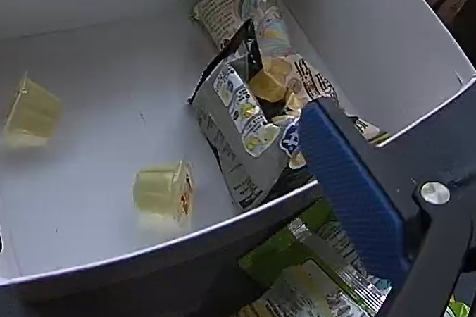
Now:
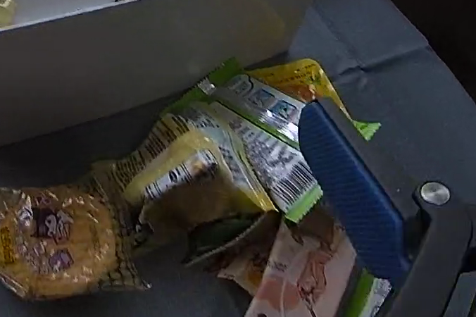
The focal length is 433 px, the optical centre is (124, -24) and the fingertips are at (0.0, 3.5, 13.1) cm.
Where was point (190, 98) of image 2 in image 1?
[279, 248]
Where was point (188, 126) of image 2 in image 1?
out of view
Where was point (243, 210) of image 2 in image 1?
out of view
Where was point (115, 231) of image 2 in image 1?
out of view
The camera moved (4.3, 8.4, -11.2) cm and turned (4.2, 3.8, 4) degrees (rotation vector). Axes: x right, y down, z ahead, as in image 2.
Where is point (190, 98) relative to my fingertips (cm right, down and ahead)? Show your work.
Same point in image 1: (279, 248)
Lens distortion: too large to triangulate
Depth by eye: about 32.6 cm
Right of the camera: about 5.2 cm
Down from the camera: about 9.5 cm
From the fingertips = (right, down, depth) - fingertips = (5.2, 9.5, 32.6) - (0.0, 3.5, 13.1) = (5.2, 6.0, 19.5) cm
Between the fingers? no
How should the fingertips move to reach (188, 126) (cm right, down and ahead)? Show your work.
Same point in image 1: out of view, so can't triangulate
Depth by eye: about 25.4 cm
Right of the camera: about 3.9 cm
Down from the camera: about 9.3 cm
From the fingertips = (right, down, depth) - fingertips = (3.9, 9.3, 25.4) - (0.0, 3.5, 13.1) = (3.9, 5.8, 12.3) cm
Between the fingers? no
